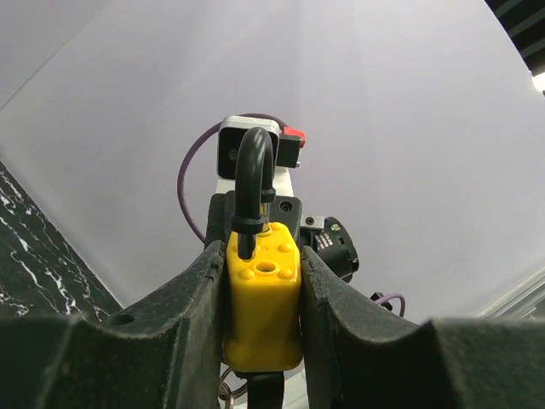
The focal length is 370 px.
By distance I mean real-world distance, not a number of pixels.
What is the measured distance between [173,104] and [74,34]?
26.9 cm

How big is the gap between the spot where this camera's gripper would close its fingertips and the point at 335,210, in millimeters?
631

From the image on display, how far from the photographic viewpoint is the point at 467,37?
706mm

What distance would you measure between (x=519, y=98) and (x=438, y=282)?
0.40m

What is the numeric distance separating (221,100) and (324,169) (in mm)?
258

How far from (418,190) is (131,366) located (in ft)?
2.52

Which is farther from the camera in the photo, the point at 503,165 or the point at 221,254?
the point at 503,165

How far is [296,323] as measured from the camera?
0.397 feet

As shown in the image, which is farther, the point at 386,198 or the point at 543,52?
the point at 543,52

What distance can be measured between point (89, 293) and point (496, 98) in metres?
0.89

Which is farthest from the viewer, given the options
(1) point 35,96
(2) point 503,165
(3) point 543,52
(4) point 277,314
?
(3) point 543,52

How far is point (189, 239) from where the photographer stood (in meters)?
0.81

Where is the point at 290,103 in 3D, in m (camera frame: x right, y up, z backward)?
(0.037, 0.205, -0.753)

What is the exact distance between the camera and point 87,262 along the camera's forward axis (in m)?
0.79

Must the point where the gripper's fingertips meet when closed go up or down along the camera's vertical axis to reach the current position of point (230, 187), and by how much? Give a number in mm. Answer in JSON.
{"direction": "up", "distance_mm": 32}

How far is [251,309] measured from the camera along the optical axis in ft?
0.38

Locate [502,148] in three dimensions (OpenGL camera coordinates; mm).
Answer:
(456, 110, -728)

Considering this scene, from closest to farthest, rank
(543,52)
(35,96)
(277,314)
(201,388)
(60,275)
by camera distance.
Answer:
(201,388) < (277,314) < (60,275) < (35,96) < (543,52)

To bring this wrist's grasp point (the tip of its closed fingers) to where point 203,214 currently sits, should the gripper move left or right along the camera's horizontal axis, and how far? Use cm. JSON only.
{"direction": "left", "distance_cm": 14.5}

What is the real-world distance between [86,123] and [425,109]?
0.71 meters

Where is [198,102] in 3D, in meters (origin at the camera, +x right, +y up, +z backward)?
(-0.155, 0.214, -0.774)

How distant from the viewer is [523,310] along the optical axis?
0.76m

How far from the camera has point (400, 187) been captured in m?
0.75

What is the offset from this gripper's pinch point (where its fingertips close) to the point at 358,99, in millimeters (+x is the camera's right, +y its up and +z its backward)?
(176, 229, -588)

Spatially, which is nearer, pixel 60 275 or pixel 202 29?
pixel 60 275

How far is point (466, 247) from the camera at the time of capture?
29.76 inches

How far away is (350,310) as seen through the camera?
8.0 cm
